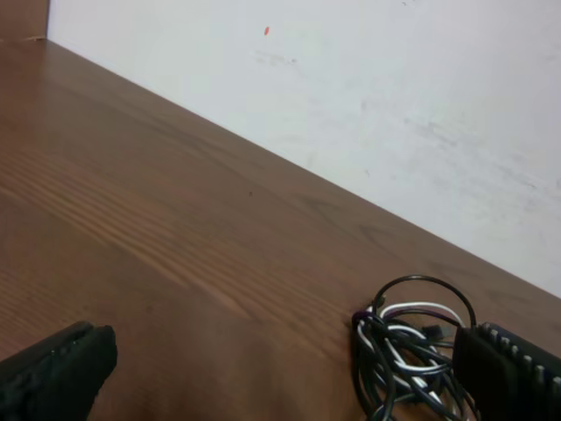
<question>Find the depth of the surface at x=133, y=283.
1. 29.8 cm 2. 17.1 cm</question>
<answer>1.</answer>
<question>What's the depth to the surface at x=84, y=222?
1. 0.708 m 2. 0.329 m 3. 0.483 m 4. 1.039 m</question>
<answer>2.</answer>
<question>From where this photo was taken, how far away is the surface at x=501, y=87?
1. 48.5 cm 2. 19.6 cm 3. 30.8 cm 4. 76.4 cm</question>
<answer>1.</answer>
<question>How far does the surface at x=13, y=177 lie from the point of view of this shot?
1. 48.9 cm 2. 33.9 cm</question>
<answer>2.</answer>
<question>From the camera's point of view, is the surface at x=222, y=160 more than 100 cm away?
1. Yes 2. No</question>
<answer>2.</answer>
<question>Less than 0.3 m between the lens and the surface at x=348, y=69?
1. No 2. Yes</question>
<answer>1.</answer>
